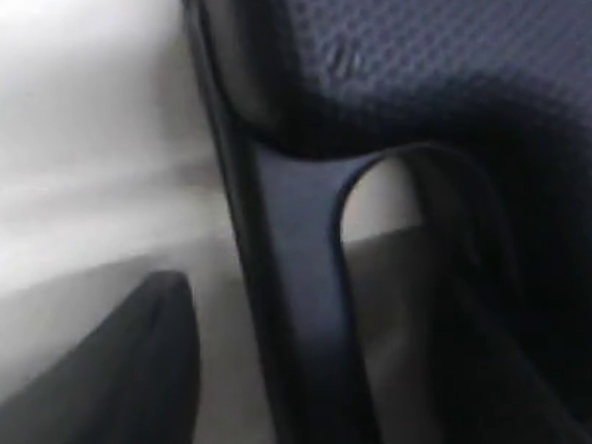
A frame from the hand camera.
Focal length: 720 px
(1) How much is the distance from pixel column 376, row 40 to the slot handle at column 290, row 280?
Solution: Roughly 38 mm in a straight line.
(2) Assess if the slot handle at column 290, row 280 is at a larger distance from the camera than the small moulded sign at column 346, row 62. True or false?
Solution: True
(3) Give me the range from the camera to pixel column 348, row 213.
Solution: Depth: 144 mm.
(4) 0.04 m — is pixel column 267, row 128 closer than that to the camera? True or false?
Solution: False
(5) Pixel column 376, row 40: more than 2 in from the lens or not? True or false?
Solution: True
